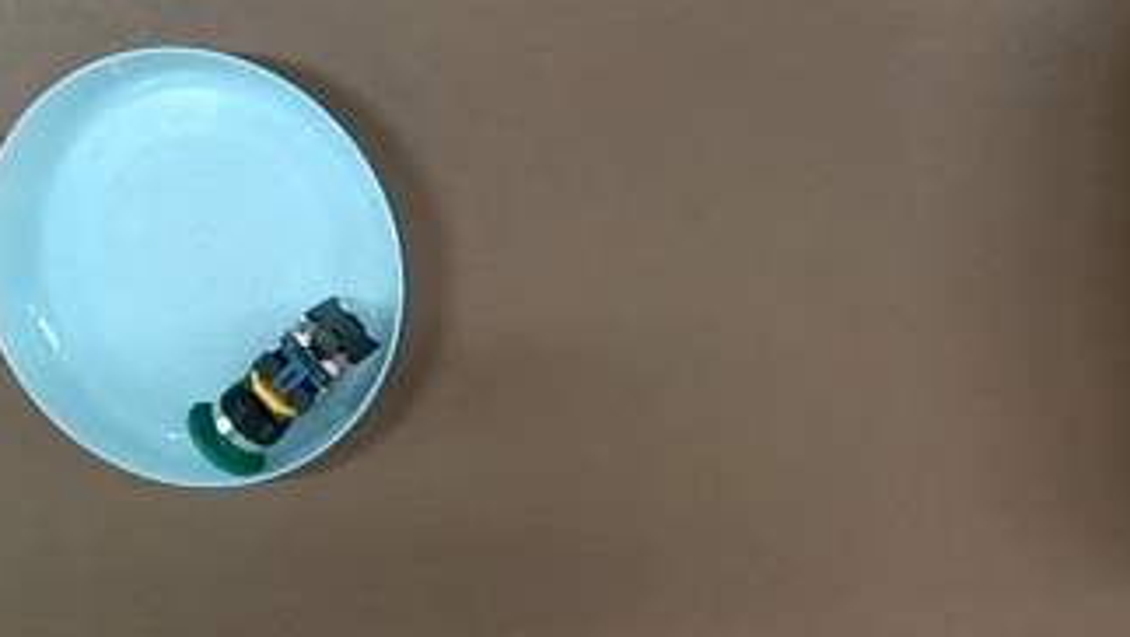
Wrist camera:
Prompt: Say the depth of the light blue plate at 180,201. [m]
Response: 0.573 meters

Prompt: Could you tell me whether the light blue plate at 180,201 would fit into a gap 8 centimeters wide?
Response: no

